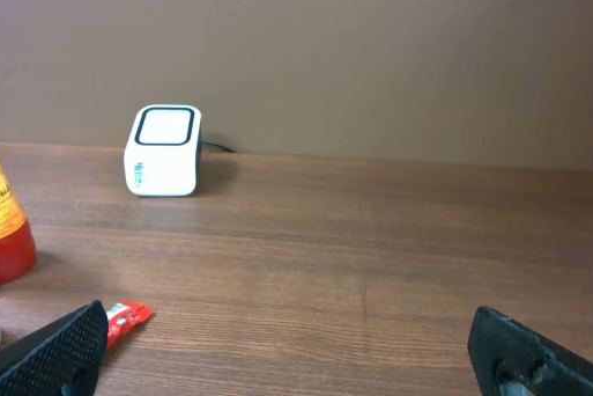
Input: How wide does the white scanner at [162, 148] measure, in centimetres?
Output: Roughly 9.5 cm.
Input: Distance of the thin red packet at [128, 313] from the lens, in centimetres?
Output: Roughly 30.6 cm.
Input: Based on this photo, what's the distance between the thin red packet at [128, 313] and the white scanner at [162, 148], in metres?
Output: Roughly 0.230 m.
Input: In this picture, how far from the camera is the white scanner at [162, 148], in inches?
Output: Roughly 18.8 in.
